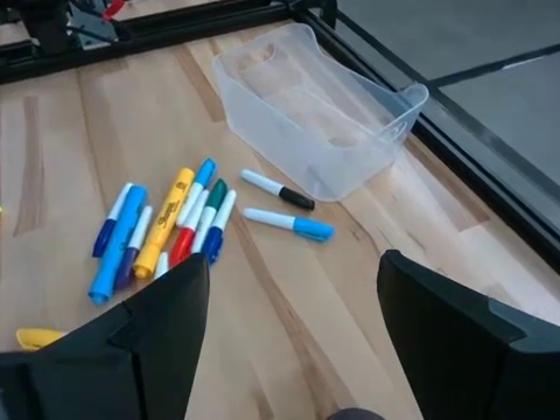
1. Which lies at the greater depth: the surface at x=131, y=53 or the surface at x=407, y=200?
The surface at x=131, y=53 is more distant.
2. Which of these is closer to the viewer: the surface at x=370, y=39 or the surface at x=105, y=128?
Closer: the surface at x=105, y=128
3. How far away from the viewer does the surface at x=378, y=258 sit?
Approximately 344 mm.
